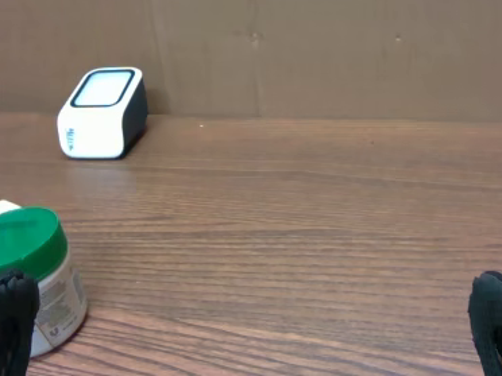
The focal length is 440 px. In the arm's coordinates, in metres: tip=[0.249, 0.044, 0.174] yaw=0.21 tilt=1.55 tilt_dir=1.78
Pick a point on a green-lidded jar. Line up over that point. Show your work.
Green-lidded jar: pixel (18, 241)
Spot straight below the gripper: below the picture
Error right in the picture ≈ -0.169 m
Error up in the picture ≈ 0.155 m
Picture right, in the arm's axes = (cos(yaw), sin(yaw)) = (cos(0.21), sin(0.21)) = (0.978, 0.208)
Picture up, in the arm's axes = (-sin(yaw), cos(yaw)) = (-0.208, 0.978)
Move = error right * picture right + error up * picture up = -0.169 * (0.978, 0.208) + 0.155 * (-0.208, 0.978) = (-0.198, 0.116) m
New position = tip + move = (0.249, 0.044) + (-0.198, 0.116) = (0.051, 0.160) m
Length of the move = sqrt((-0.198)^2 + 0.116^2) = 0.229 m
Lined up before the move (within 0.02 m)? 0.229 >= 0.02, so no
